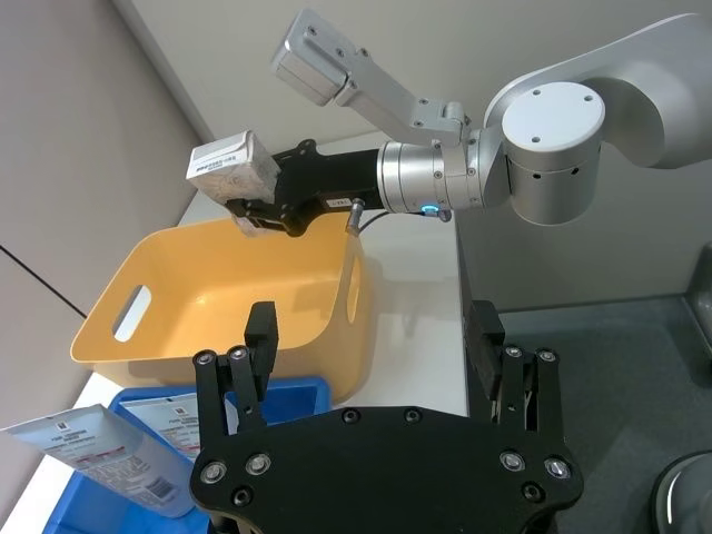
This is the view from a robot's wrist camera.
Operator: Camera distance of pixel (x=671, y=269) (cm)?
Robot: Approximately 110.8 cm.
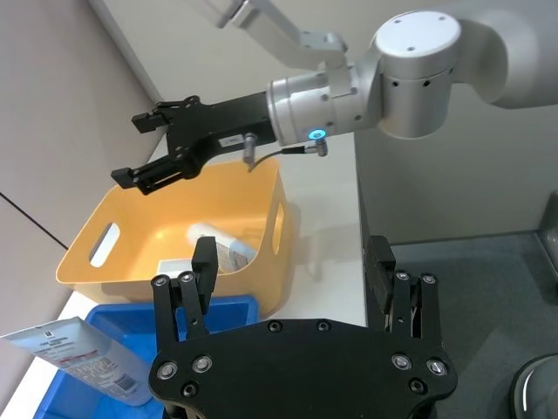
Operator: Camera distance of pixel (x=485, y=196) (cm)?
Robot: Approximately 107.1 cm.
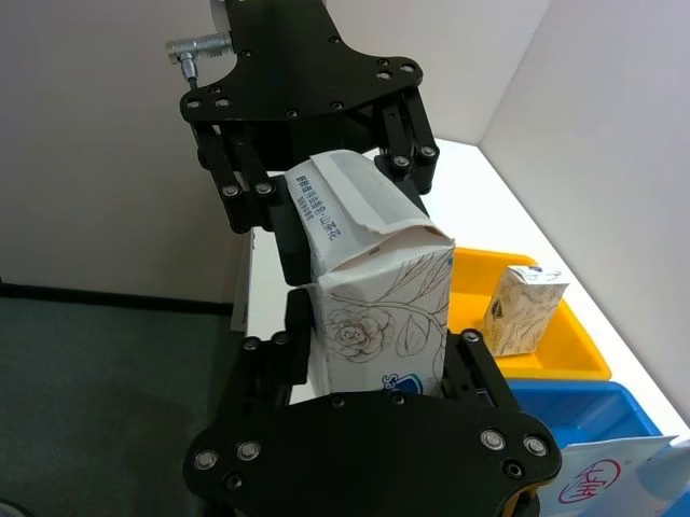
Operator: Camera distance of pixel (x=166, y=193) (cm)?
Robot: Approximately 102.7 cm.
